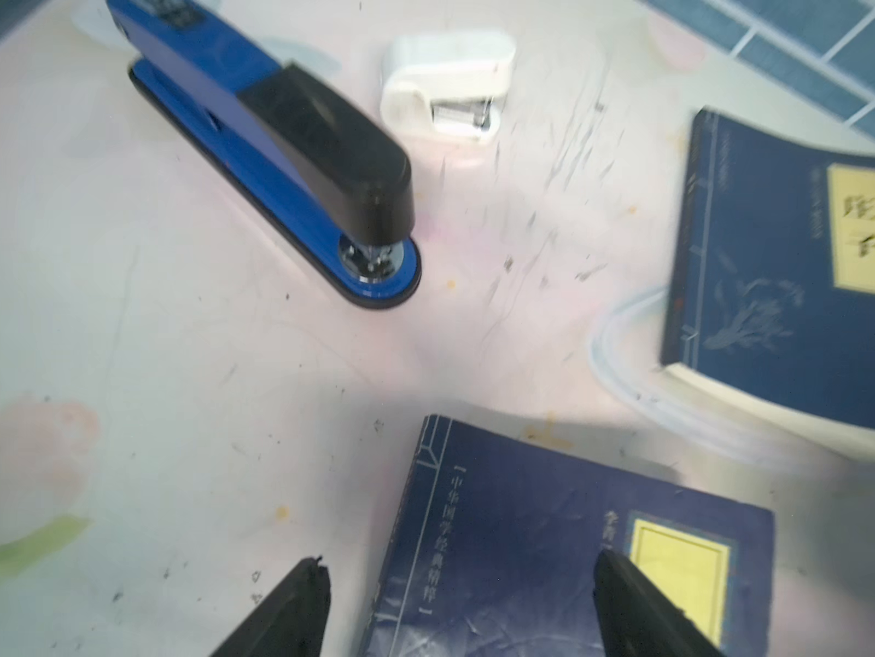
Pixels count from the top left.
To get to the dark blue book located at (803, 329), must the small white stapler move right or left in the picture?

right

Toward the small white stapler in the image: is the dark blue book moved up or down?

up

